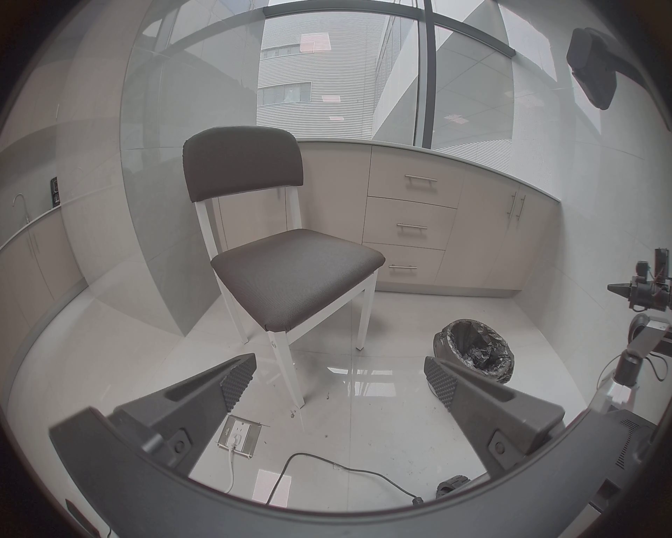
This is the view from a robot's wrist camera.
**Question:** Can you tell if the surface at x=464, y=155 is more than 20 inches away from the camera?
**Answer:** Yes

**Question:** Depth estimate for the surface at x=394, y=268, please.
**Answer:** 37.7 inches, roughly.

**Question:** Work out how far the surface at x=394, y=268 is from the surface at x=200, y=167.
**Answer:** Roughly 36.5 inches.

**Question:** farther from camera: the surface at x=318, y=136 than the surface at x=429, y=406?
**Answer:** Yes

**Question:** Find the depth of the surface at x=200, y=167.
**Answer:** 14.1 inches from the camera.

